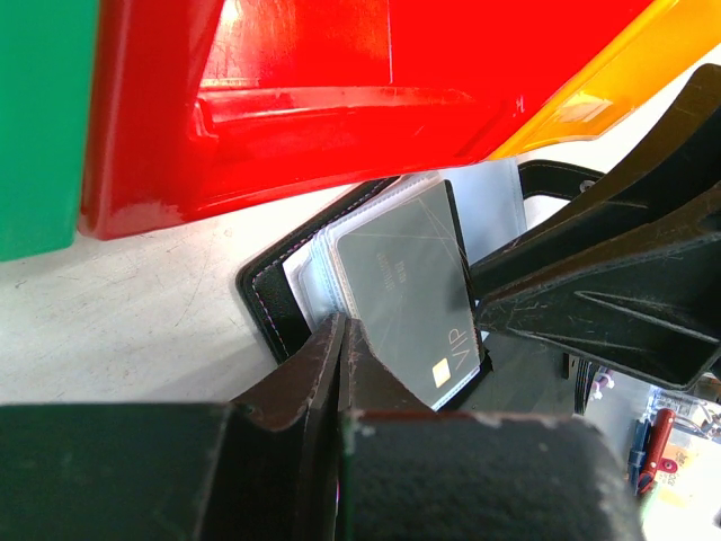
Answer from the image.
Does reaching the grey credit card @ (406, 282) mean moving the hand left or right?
right
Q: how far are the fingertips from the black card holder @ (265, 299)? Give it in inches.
1.2 in
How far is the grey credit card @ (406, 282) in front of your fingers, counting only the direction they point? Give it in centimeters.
1.9 cm
